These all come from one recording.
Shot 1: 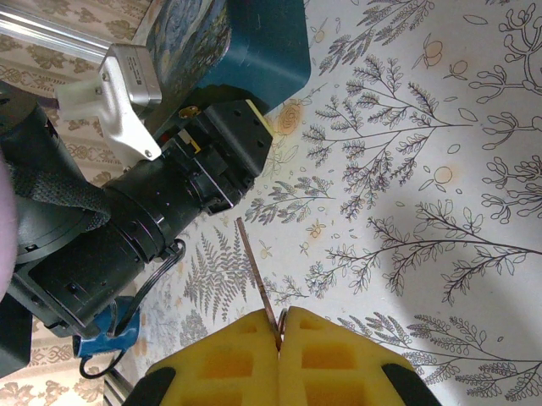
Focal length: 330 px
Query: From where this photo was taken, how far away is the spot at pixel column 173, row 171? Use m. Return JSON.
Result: {"answer_m": 0.224}
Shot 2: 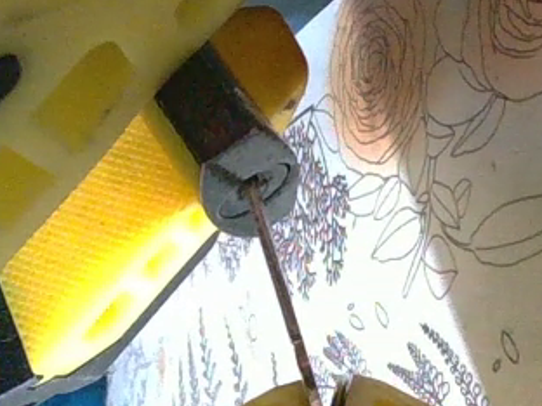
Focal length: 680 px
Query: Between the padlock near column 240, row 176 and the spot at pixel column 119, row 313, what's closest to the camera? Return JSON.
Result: {"answer": "padlock near column 240, row 176"}
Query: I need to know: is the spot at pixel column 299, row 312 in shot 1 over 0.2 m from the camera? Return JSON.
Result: {"answer": false}
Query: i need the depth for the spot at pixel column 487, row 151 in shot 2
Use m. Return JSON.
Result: {"answer_m": 0.095}
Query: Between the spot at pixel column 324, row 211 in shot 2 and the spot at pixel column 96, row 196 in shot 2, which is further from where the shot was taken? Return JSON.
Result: {"answer": "spot at pixel column 324, row 211 in shot 2"}
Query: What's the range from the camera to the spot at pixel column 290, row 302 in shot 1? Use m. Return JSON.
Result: {"answer_m": 0.253}
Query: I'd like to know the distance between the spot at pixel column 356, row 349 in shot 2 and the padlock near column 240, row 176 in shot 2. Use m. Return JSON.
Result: {"answer_m": 0.064}
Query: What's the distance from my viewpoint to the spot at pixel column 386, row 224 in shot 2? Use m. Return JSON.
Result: {"answer_m": 0.122}
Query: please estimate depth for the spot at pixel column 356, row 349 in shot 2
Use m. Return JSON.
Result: {"answer_m": 0.132}
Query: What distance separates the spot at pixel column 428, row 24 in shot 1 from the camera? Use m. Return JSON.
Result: {"answer_m": 0.181}
